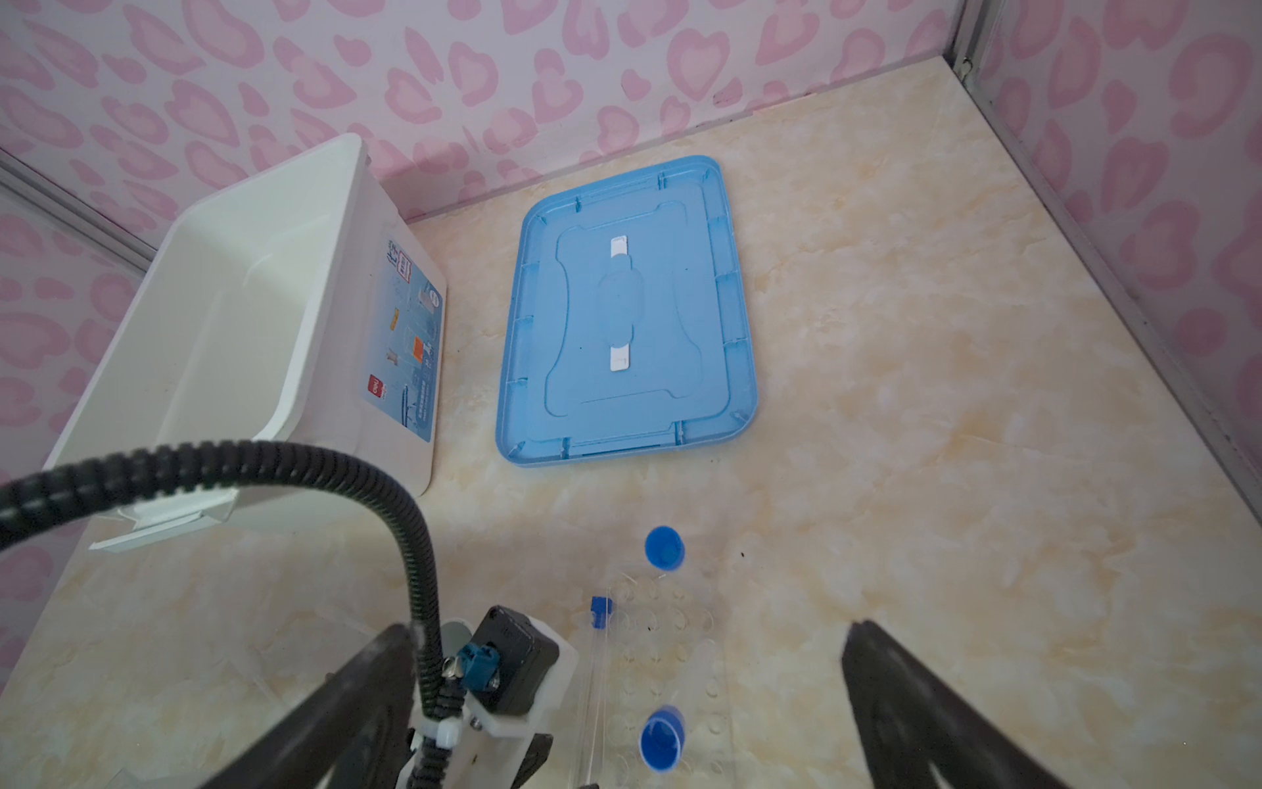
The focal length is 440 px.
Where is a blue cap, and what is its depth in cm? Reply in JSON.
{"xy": [663, 544], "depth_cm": 18.8}
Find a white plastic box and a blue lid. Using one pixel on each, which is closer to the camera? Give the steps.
White plastic box: at (278, 338), depth ~ 52.1 cm
Blue lid: at (628, 352), depth ~ 42.9 cm
Comparison: 42.9 < 52.1
Closer to the camera: blue lid
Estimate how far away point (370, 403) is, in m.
0.367
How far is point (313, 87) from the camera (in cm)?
53.5
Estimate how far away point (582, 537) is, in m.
0.370
